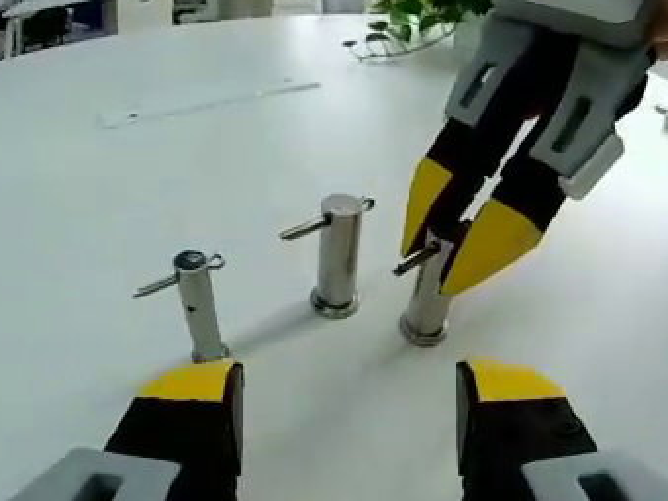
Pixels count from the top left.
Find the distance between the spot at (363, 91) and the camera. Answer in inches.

20.6 in

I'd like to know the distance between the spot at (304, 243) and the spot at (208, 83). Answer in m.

0.353 m

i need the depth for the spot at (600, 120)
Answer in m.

0.128 m

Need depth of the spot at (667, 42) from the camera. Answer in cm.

13.2 cm

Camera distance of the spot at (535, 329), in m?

0.217 m

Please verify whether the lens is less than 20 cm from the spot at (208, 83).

no

